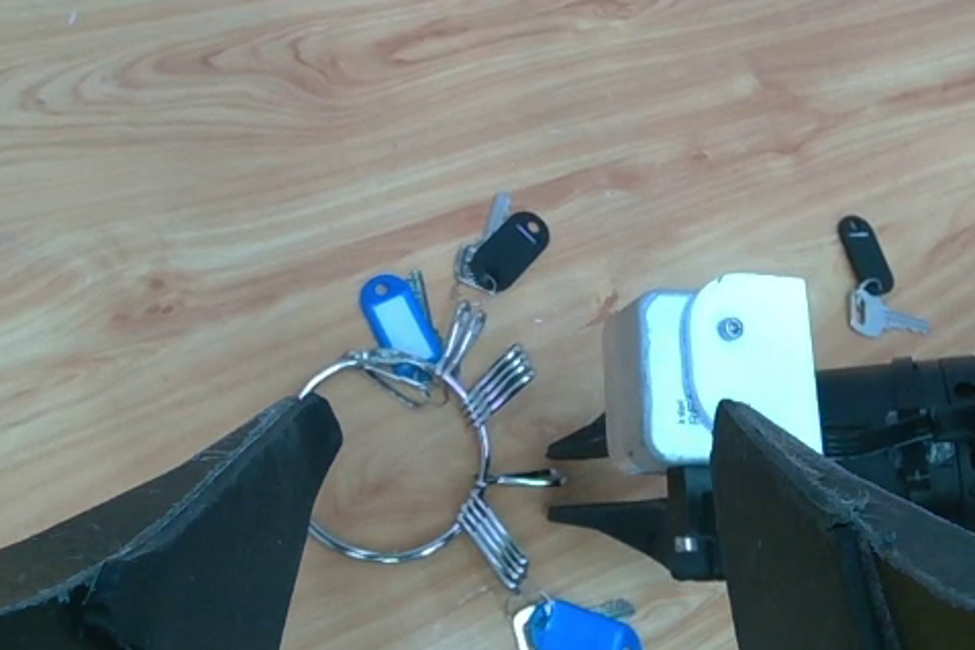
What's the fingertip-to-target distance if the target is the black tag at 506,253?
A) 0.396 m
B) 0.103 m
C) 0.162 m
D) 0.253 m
D)
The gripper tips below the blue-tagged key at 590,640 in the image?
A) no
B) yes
A)
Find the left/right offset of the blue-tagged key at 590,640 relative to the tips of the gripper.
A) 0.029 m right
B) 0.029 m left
A)
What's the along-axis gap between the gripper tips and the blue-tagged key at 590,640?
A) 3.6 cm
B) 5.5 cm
A)
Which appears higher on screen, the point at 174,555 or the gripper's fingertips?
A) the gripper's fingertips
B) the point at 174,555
A)
